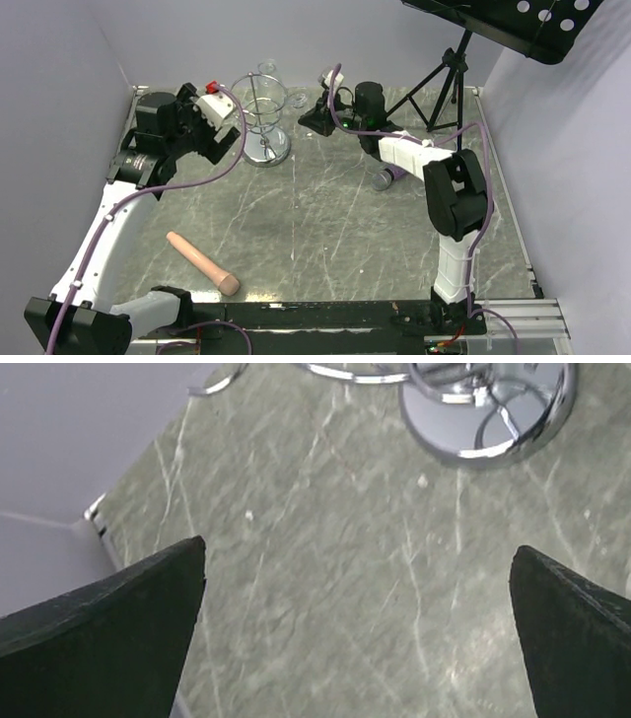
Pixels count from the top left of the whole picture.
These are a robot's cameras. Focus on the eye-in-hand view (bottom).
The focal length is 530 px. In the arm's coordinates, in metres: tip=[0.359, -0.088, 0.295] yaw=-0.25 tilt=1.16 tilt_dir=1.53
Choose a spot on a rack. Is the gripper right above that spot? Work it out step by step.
Rack: pixel (487, 390)
Where the gripper would land: (536, 596)
Gap right in the picture ≈ -0.025 m
Gap up in the picture ≈ 0.162 m
Picture right, in the arm's axes = (cos(yaw), sin(yaw)) = (cos(-0.25), sin(-0.25)) = (0.969, -0.247)
Picture up, in the arm's axes = (-sin(yaw), cos(yaw)) = (0.247, 0.969)
Move = gap right × picture right + gap up × picture up = -0.025 × (0.969, -0.247) + 0.162 × (0.247, 0.969) = (0.016, 0.163) m
Goal = tip + move = (0.359, -0.088) + (0.016, 0.163) = (0.375, 0.075) m
Distance to move = √(0.016² + 0.163²) = 0.164 m
Lined up (within 0.02 m)? 0.164 ≥ 0.02, so no
